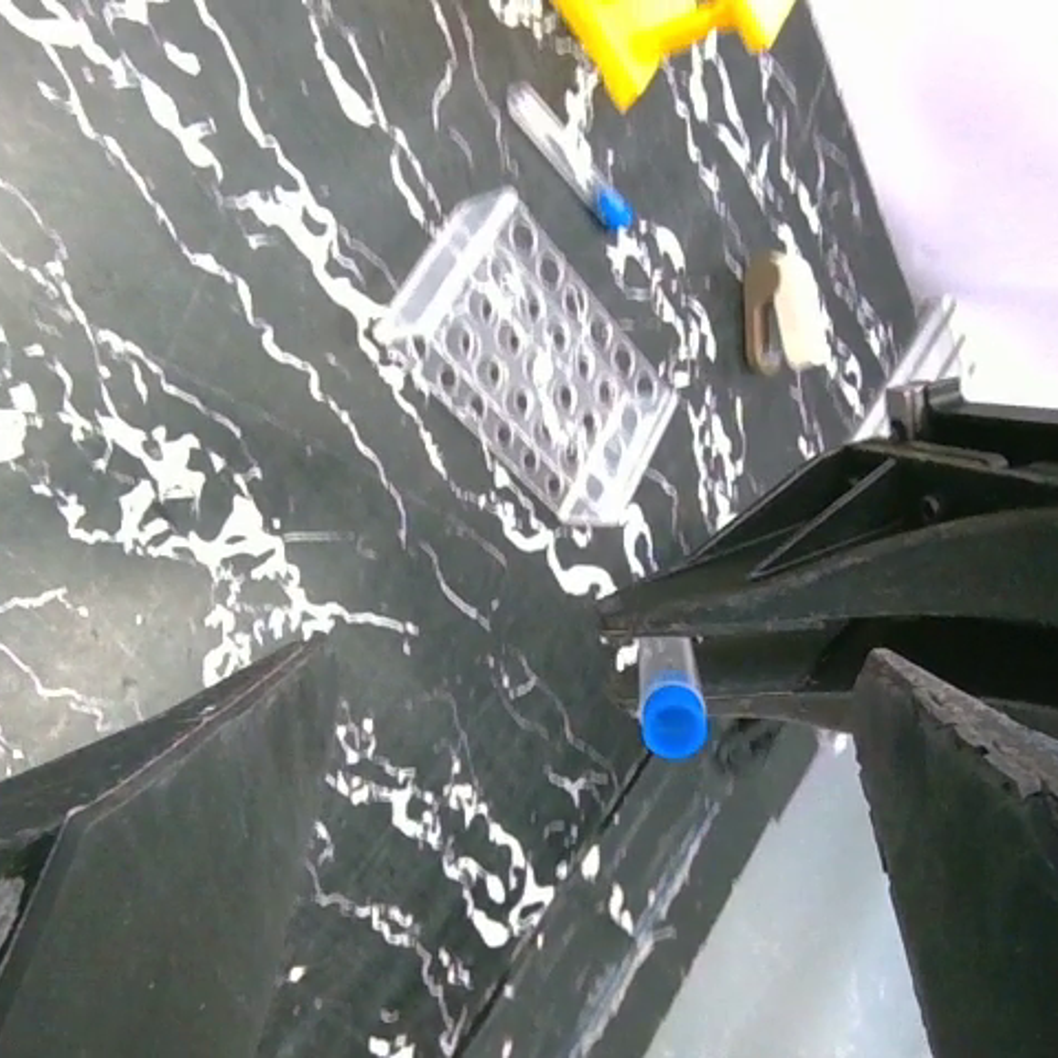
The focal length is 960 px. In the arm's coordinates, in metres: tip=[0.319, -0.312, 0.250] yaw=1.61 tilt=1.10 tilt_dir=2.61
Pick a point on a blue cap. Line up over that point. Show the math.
Blue cap: at (675, 721)
Spot straight below the gripper: (77, 575)
Error right in the picture ≈ 0.036 m
Error up in the picture ≈ -0.019 m
Picture right, in the arm's axes = (cos(yaw), sin(yaw)) = (cos(1.61), sin(1.61)) = (-0.039, 0.999)
Picture up, in the arm's axes = (-sin(yaw), cos(yaw)) = (-0.999, -0.039)
Move = error right * picture right + error up * picture up = 0.036 * (-0.039, 0.999) + (-0.019) * (-0.999, -0.039) = (0.018, 0.037) m
New position = tip + move = (0.319, -0.312) + (0.018, 0.037) = (0.337, -0.275) m
Distance to move = sqrt(0.018^2 + 0.037^2) = 0.041 m
Already lined up (within 0.02 m)? 0.041 >= 0.02, so no
